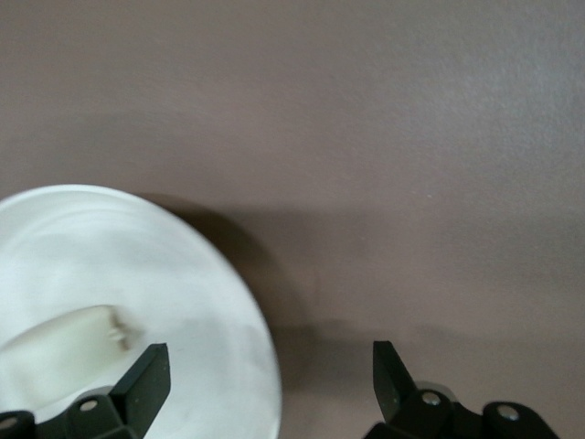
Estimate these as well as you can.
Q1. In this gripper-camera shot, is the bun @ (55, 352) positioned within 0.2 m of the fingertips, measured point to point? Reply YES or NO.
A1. YES

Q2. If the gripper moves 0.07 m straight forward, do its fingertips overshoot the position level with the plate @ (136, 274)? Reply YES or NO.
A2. YES

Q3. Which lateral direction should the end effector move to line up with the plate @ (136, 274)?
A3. left

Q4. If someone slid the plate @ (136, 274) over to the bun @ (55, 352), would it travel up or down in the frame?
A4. down

